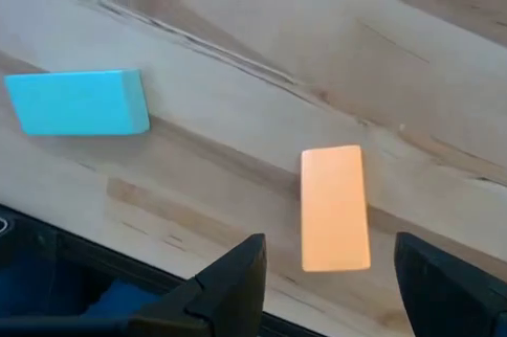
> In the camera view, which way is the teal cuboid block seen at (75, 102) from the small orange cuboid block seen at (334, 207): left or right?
Left
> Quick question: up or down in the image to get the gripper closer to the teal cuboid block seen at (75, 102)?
Up
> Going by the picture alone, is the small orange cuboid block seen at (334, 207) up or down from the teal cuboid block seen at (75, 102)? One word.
Down
